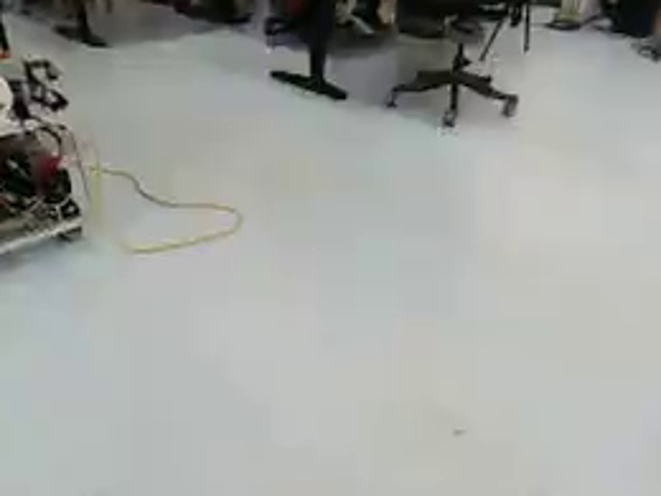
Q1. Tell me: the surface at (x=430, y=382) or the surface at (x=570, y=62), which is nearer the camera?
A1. Closer: the surface at (x=430, y=382)

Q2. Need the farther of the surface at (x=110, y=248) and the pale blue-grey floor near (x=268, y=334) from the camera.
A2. The surface at (x=110, y=248) is further.

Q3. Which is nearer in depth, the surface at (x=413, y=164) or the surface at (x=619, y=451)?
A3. The surface at (x=619, y=451) is closer to the camera.

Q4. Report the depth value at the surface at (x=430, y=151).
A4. Its depth is about 2.98 m.

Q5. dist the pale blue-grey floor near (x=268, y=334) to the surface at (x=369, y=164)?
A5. Around 1.33 m.

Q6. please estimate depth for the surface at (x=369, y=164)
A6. Estimated at 2.81 m.

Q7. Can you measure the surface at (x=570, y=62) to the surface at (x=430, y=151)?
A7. It comes to 2.20 m.

